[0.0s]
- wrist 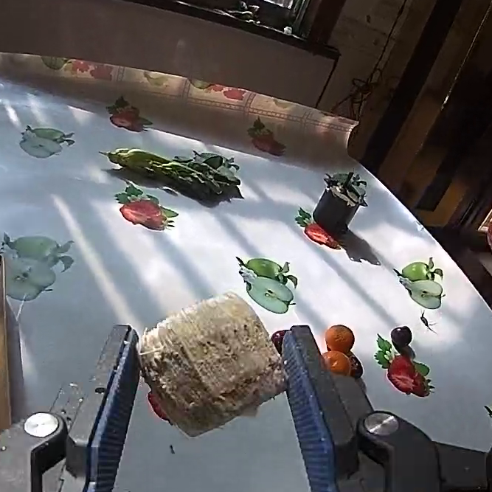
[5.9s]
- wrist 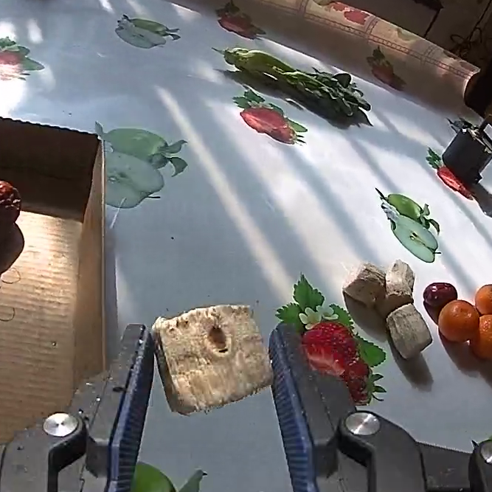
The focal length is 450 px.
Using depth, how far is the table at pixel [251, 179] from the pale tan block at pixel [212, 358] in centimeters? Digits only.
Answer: 26.7
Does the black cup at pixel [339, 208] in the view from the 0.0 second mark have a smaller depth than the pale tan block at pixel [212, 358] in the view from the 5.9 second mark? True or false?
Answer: false
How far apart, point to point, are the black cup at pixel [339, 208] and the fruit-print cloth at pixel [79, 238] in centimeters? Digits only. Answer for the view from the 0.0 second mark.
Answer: 37.8
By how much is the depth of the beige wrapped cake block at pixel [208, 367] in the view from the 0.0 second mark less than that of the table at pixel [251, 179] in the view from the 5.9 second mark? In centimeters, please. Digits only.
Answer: 26.4
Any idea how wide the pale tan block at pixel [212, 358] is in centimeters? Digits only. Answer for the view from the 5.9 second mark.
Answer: 2.9
